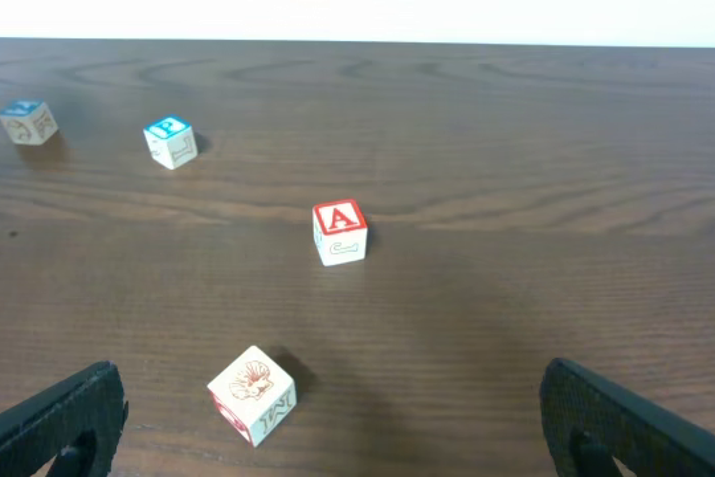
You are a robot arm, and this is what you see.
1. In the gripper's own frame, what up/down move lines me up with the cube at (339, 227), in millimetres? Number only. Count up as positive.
-39
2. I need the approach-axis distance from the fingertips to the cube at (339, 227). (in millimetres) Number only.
184
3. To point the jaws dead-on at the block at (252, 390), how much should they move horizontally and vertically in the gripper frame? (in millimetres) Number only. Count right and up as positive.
[-35, -79]
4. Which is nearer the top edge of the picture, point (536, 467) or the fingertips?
the fingertips
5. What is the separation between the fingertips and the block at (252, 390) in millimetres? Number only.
119
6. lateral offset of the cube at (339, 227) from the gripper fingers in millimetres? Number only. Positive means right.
8
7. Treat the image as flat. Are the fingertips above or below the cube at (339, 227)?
below
